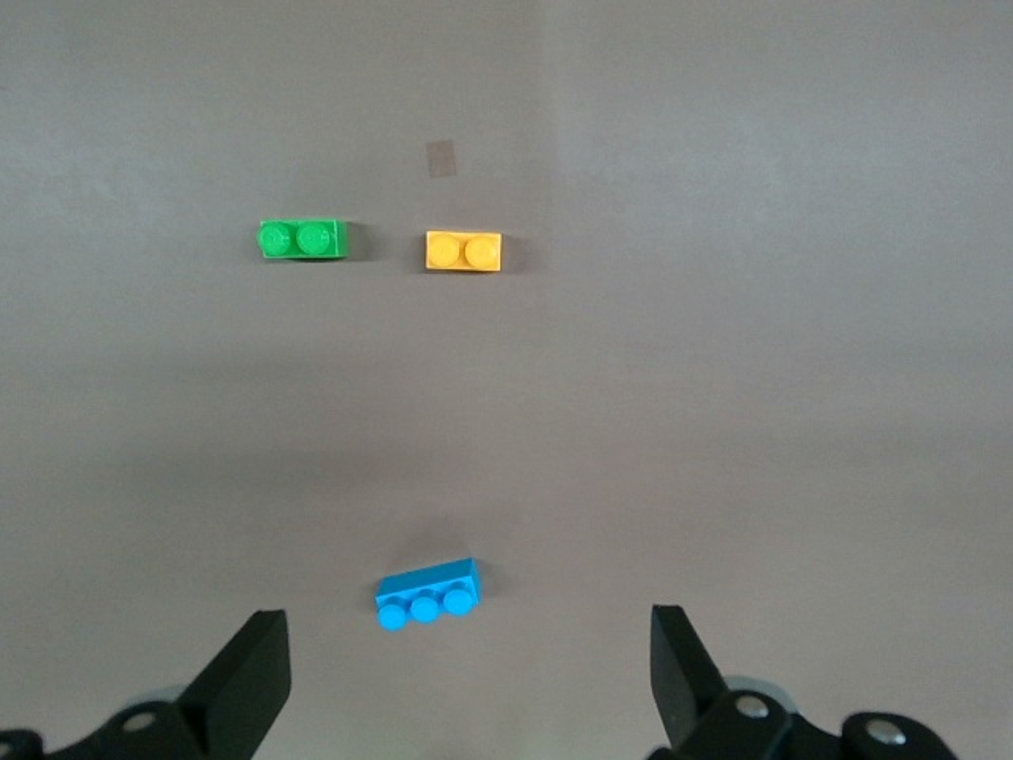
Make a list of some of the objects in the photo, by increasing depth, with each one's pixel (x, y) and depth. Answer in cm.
1. green toy brick: [303, 238]; 49.5 cm
2. yellow toy brick: [459, 250]; 50.3 cm
3. blue toy brick: [455, 588]; 58.1 cm

